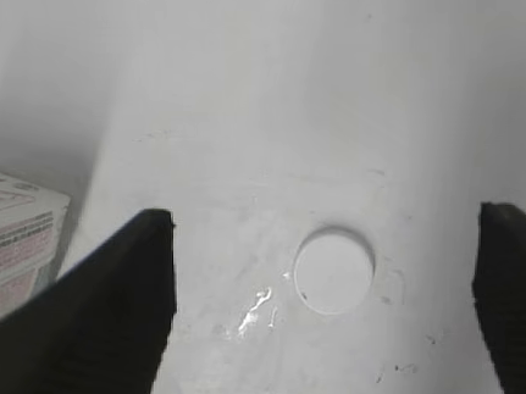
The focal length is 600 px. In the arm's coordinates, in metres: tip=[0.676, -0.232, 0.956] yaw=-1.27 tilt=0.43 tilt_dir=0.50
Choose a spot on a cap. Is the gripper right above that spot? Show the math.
Cap: pixel (335, 271)
Where the gripper would land: (351, 175)
Gap right in the image ≈ -0.007 m
Gap up in the image ≈ -0.047 m
Image right, in the arm's axes = (cos(yaw), sin(yaw)) = (cos(-1.27), sin(-1.27)) = (0.296, -0.955)
Image up, in the arm's axes = (-sin(yaw), cos(yaw)) = (0.955, 0.296)
Move = gap right × image right + gap up × image up = -0.007 × (0.296, -0.955) + (-0.047) × (0.955, 0.296) = (-0.047, -0.007) m
Target = tip + move = (0.676, -0.232) + (-0.047, -0.007) = (0.629, -0.239) m
Length of the move = √((-0.047)² + (-0.007)²) = 0.048 m
Lined up (within 0.02 m)? 0.048 ≥ 0.02, so no
